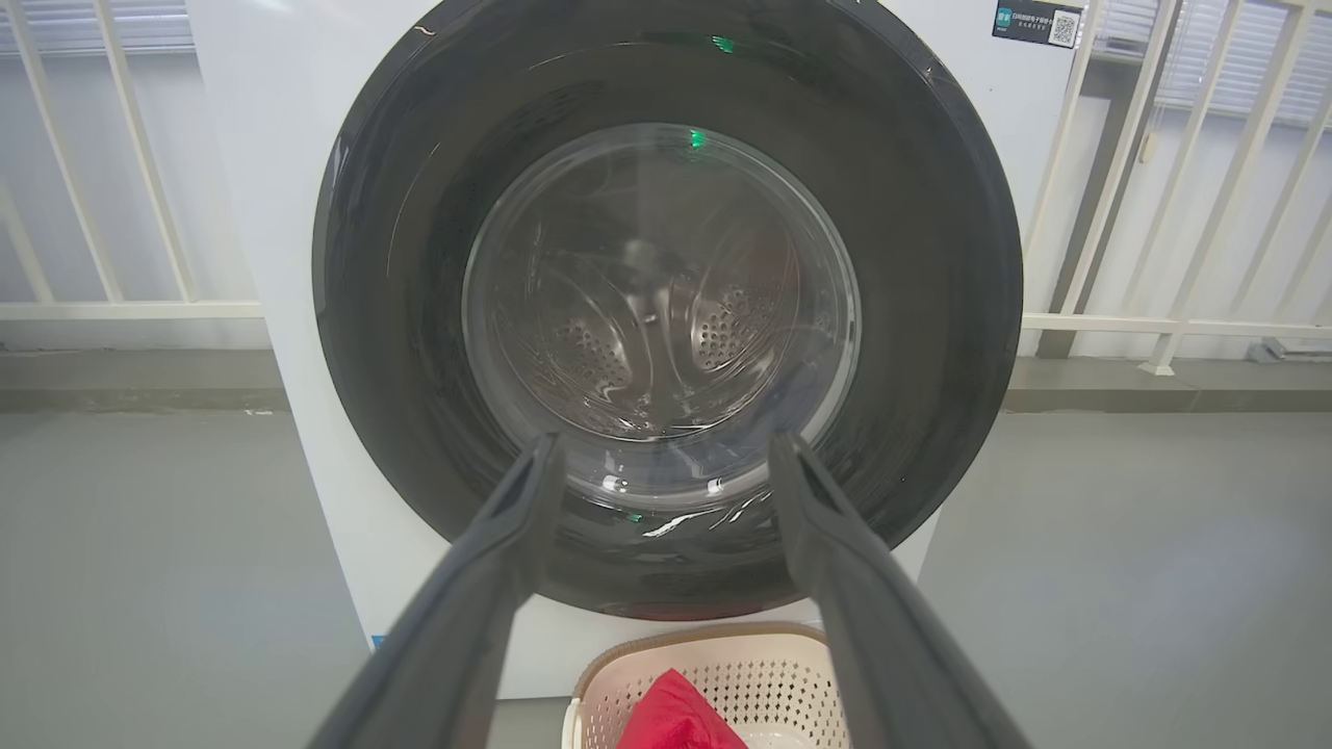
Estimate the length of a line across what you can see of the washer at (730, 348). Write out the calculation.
True size ≈ 56.3 cm
Opposite edges: (275, 348), (1015, 348)
Size in pixels = 1015 - 275 = 740 px
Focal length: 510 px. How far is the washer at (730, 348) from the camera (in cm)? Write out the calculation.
Distance from the camera = focal length · true size / size in pixels = 510 · 56.3 / 740 = 38.8 cm
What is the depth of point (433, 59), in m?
0.29
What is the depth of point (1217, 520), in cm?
99.4
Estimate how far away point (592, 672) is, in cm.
50.2
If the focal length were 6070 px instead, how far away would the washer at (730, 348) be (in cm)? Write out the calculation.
Distance from the camera = focal length · true size / size in pixels = 6070 · 56.3 / 740 = 461.8 cm
